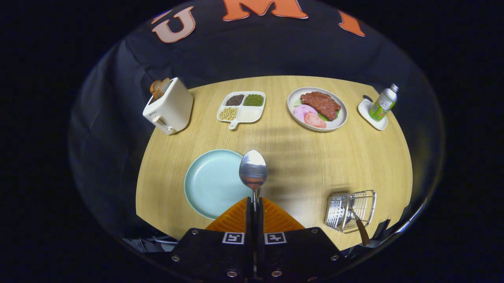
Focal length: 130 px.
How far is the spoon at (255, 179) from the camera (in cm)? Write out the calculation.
True size ≈ 2.9 cm
Edges: (244, 184), (267, 175)
Apparent size = √((267 - 244)² + (184 - 175)²) = 25 px
Depth = focal length × true size / apparent size = 130 × 2.9 / 25 = 15.1 cm
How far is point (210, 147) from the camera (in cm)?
40.1
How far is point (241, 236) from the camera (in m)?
0.062
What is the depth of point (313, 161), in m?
0.317
